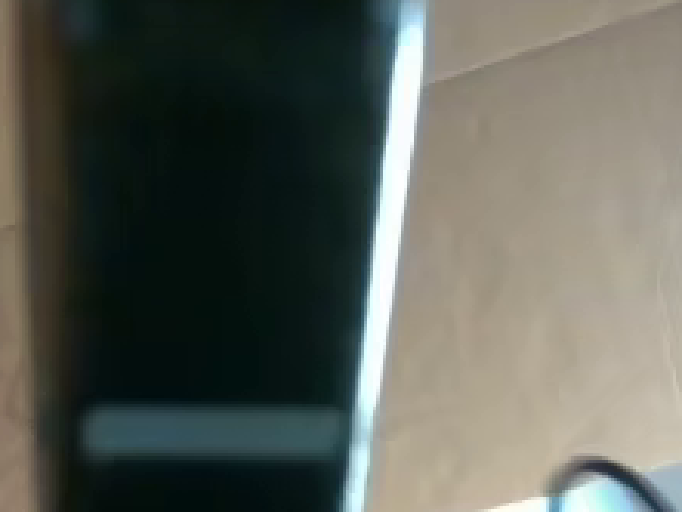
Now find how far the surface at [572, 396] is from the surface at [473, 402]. 4 inches
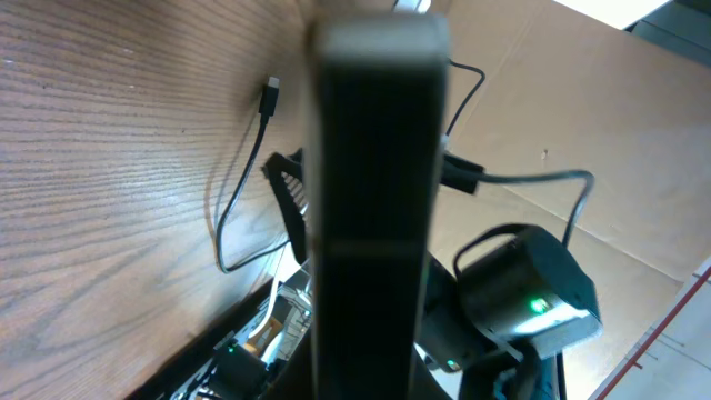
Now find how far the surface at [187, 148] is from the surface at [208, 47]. 3 inches
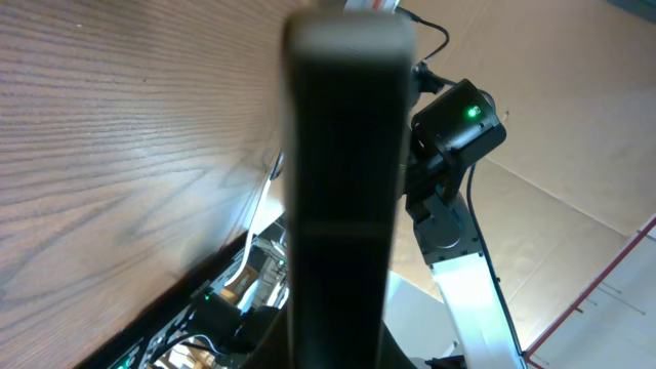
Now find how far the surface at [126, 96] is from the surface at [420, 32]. 32 inches
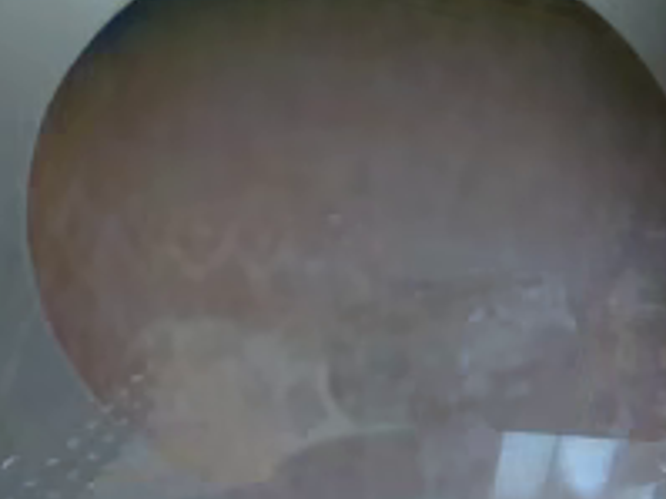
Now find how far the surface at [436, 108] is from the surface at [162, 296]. 1 inch
